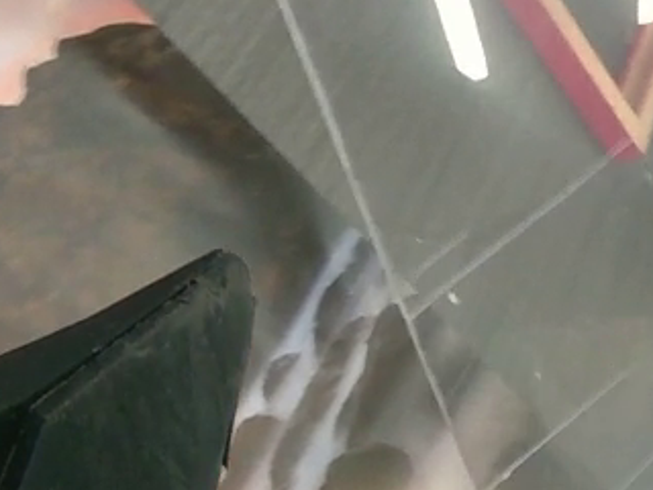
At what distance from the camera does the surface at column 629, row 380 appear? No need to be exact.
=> Its depth is about 17 inches.
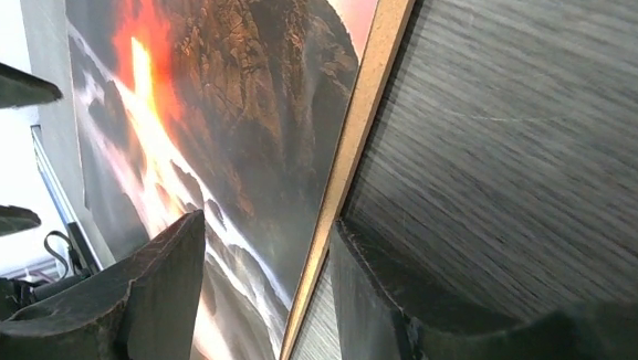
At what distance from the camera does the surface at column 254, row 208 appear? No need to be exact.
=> Its depth is about 7 inches.
